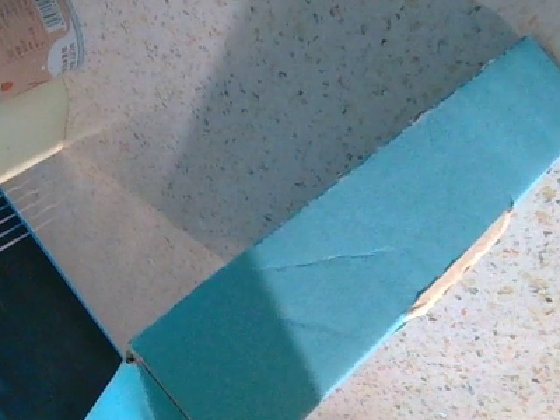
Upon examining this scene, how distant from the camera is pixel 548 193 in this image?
0.170 meters

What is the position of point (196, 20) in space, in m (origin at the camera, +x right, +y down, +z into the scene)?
(-0.037, -0.083, 0.246)

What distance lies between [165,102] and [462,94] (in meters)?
0.200

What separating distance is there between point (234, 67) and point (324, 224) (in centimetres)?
15.3

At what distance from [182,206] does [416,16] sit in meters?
0.214

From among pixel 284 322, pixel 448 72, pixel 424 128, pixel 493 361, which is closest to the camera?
pixel 284 322

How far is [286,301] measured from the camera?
9.8 cm

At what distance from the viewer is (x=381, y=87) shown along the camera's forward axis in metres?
0.193

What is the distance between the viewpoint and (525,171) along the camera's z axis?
13.1 centimetres

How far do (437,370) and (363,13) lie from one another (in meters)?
0.155

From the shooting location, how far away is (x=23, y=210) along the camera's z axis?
720 millimetres

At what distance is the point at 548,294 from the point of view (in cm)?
18.6

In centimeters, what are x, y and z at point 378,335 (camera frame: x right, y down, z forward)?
(1.8, 2.3, 10.2)

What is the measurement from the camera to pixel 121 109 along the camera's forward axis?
344mm

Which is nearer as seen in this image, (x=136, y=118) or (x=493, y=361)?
(x=493, y=361)

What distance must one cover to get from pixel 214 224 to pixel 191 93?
8.6 centimetres

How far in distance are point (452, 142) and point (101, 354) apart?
751 mm

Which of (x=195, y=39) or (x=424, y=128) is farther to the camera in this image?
(x=195, y=39)

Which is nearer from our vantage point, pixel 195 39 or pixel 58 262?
pixel 195 39

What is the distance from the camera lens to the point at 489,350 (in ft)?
0.717

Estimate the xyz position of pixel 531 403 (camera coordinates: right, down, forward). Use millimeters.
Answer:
(97, 75, 216)

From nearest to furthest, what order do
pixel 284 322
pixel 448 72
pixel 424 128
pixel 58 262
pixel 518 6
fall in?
pixel 284 322 → pixel 424 128 → pixel 518 6 → pixel 448 72 → pixel 58 262

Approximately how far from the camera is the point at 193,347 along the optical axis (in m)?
0.088
